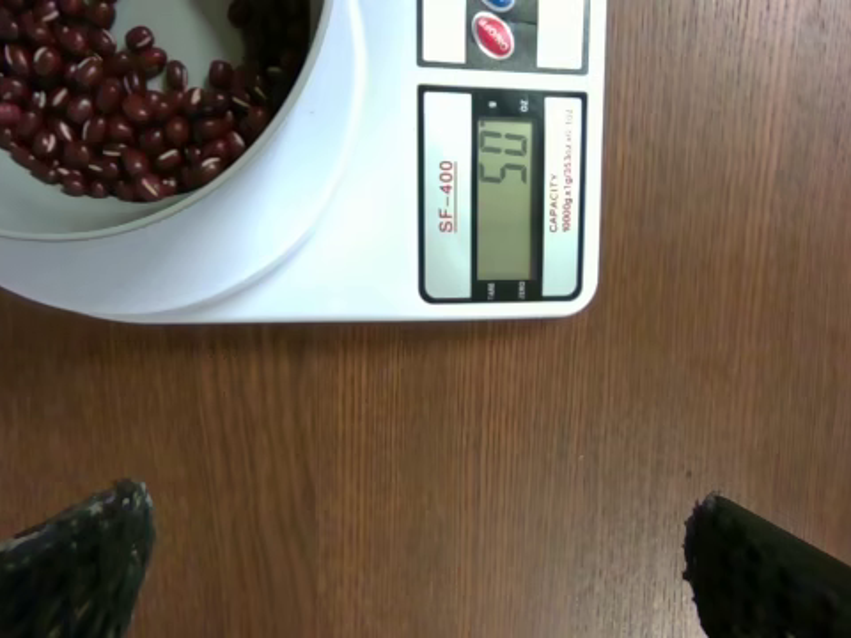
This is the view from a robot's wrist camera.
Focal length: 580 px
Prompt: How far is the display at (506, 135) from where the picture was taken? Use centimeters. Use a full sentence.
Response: In this image, the depth of the display at (506, 135) is roughly 18.6 cm.

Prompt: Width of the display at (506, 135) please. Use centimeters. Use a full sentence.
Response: A gripper closing on the display at (506, 135) needs an opening of about 1.9 cm.

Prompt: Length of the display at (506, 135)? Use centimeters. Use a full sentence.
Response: A ruler laid along the display at (506, 135) would read about 5.2 cm.

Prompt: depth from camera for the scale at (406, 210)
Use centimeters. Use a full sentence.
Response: The distance between the lens and the scale at (406, 210) is 18.3 cm.

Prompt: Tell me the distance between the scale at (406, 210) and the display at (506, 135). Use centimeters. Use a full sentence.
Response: In the real scene, the scale at (406, 210) and the display at (506, 135) are separated by 4.1 cm, point to point.

